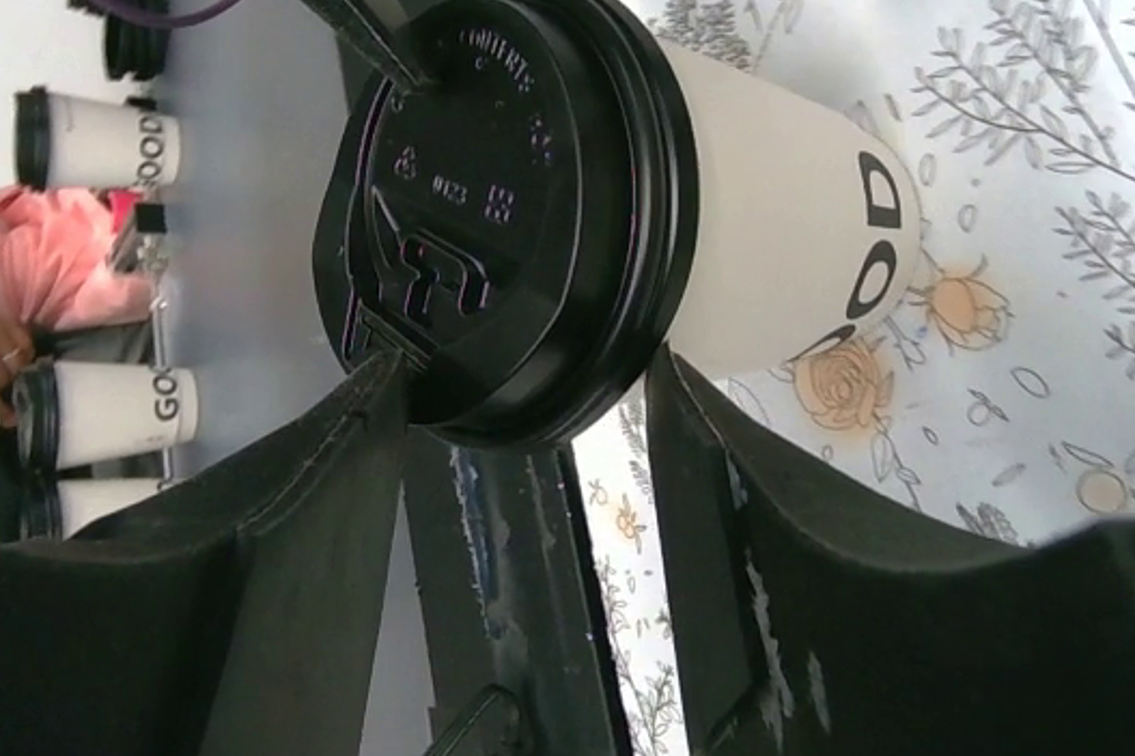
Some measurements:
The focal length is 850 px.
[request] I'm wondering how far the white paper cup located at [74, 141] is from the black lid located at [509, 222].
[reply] Approx. 66.0 cm.
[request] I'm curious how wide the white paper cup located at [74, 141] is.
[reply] Approx. 7.2 cm.
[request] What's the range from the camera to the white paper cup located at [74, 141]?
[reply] Approx. 67.9 cm.
